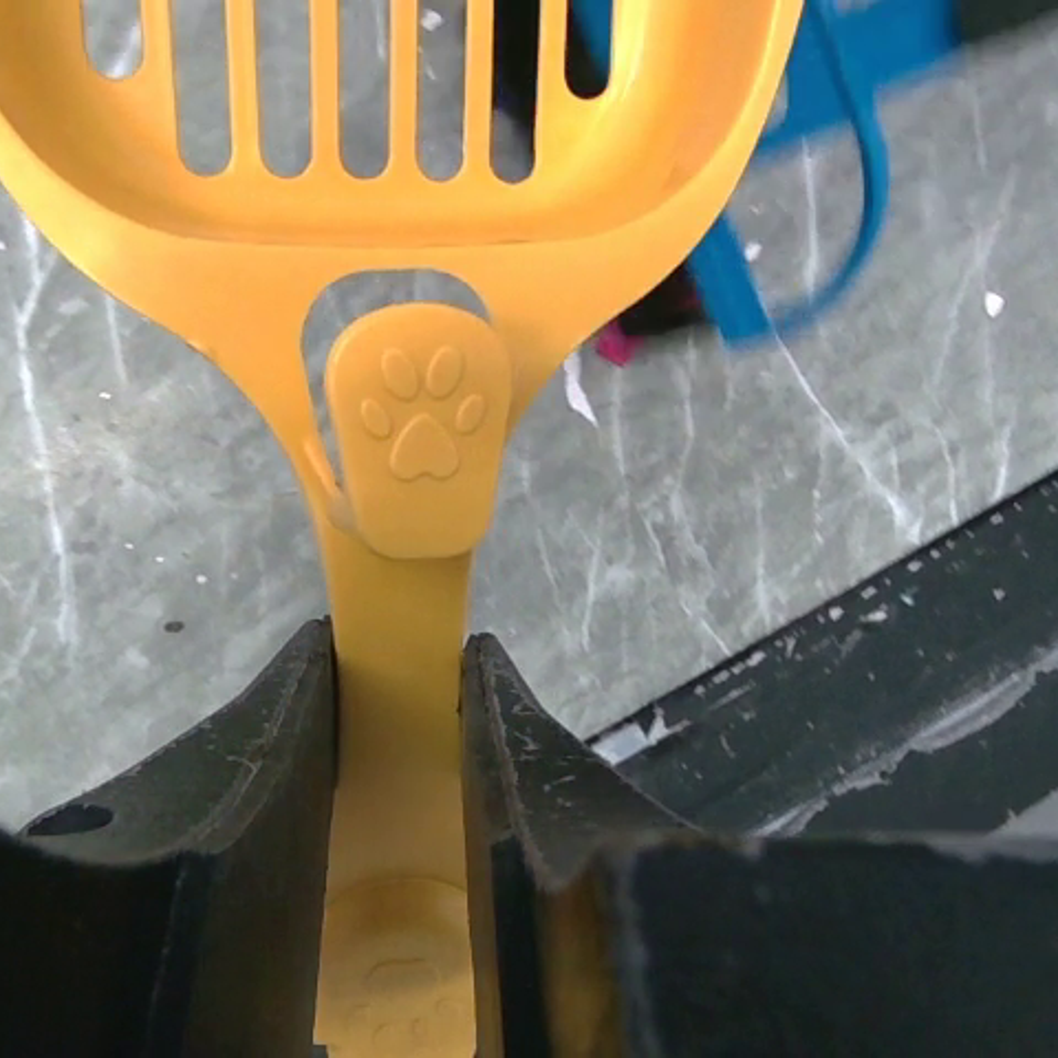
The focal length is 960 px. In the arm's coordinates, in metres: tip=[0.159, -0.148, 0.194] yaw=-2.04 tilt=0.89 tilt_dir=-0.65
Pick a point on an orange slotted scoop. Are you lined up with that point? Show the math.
Orange slotted scoop: at (219, 252)
Going straight down, the gripper lands at: (408, 646)
Gap right in the image ~ -0.028 m
Gap up in the image ~ 0.052 m
Image right, in the arm's axes = (cos(yaw), sin(yaw)) = (cos(-2.04), sin(-2.04)) = (-0.452, -0.892)
Image up, in the arm's axes = (-sin(yaw), cos(yaw)) = (0.892, -0.452)
Move = gap right * image right + gap up * image up = -0.028 * (-0.452, -0.892) + 0.052 * (0.892, -0.452) = (0.059, 0.001) m
New position = tip + move = (0.159, -0.148) + (0.059, 0.001) = (0.218, -0.147) m
Distance to move = sqrt(0.059**2 + 0.001**2) = 0.059 m
Lined up (within 0.02 m)? 0.059 >= 0.02, so no
